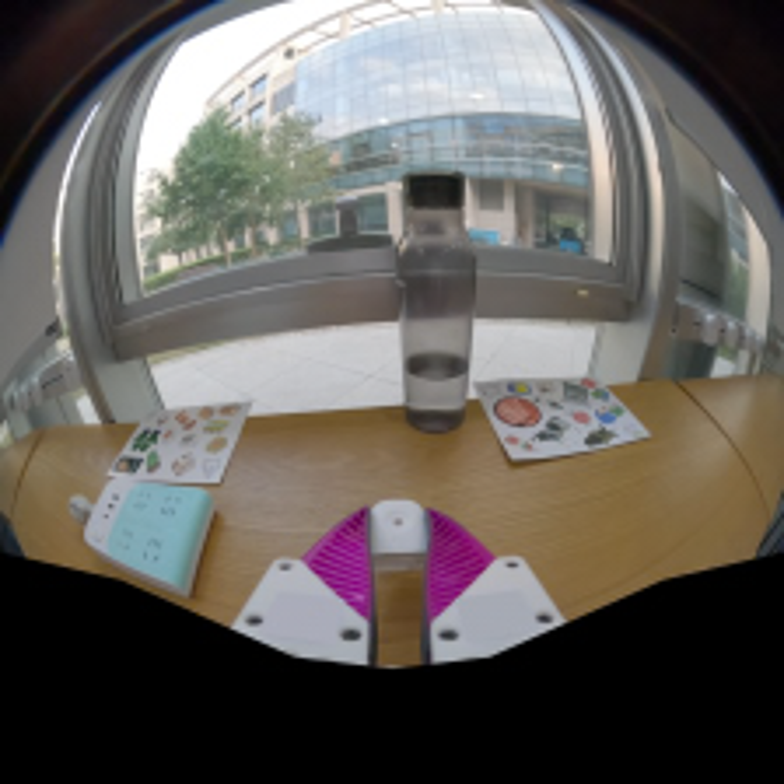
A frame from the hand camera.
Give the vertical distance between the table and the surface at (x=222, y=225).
9.7 inches

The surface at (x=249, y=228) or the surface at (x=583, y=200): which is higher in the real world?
The surface at (x=583, y=200)

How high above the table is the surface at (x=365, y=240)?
7.3 inches

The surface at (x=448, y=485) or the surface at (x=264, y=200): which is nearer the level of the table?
The surface at (x=448, y=485)

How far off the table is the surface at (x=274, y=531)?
0.0 inches

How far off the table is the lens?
8.2 inches

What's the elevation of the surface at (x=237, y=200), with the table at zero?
10.9 inches

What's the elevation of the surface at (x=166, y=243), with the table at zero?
9.8 inches

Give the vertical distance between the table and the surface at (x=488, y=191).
10.1 inches

